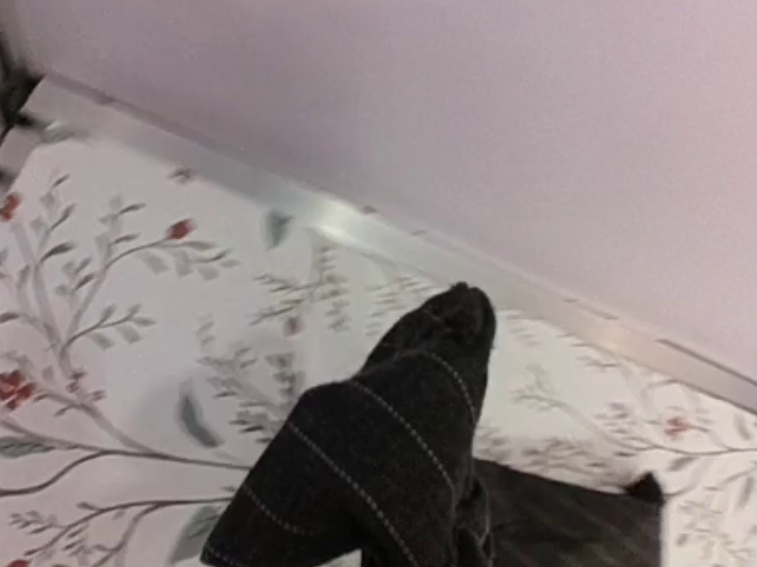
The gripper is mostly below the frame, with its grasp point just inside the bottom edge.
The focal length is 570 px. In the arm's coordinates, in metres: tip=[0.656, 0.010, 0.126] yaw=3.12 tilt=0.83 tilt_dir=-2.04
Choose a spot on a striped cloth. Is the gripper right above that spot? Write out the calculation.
Striped cloth: at (368, 465)
Where the gripper would land: (282, 485)
Offset right in the image ≈ -0.012 m (measured parallel to the ground, though from here the point appears right of the landing spot)
Offset up in the image ≈ 0.017 m
Image right, in the arm's axes = (cos(yaw), sin(yaw)) = (cos(3.12), sin(3.12)) = (-1.000, 0.022)
Image up, in the arm's axes = (-sin(yaw), cos(yaw)) = (-0.022, -1.000)
Move = offset right × image right + offset up × image up = -0.012 × (-1.000, 0.022) + 0.017 × (-0.022, -1.000) = (0.012, -0.017) m
New position = tip + move = (0.656, 0.010) + (0.012, -0.017) = (0.668, -0.007) m
Length of the move = √(0.012² + (-0.017)²) = 0.021 m
Lined up (within 0.02 m)? 0.021 ≥ 0.02, so no
